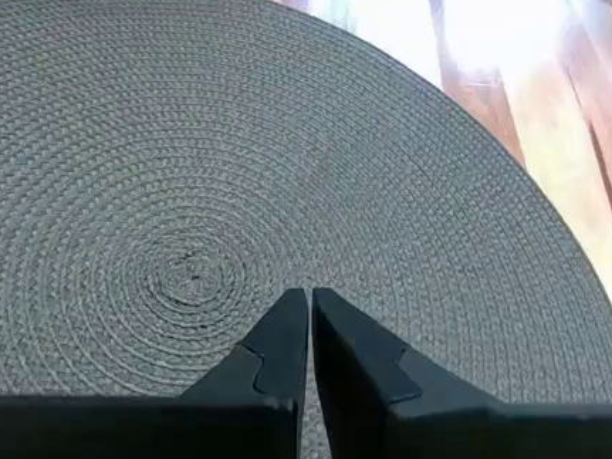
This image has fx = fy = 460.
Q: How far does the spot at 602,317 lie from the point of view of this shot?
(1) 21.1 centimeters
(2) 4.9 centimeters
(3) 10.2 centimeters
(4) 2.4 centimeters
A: 1
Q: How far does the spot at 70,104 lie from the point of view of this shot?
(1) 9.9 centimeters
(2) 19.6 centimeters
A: 2
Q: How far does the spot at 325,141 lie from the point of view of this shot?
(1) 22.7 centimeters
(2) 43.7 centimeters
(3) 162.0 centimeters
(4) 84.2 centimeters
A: 1
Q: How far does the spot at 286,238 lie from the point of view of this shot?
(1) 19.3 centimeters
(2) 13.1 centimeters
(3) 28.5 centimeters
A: 1
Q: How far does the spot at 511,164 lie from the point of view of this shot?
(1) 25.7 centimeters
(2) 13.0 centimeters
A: 1
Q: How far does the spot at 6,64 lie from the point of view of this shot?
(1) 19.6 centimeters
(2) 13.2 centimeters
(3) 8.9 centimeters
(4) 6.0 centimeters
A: 1
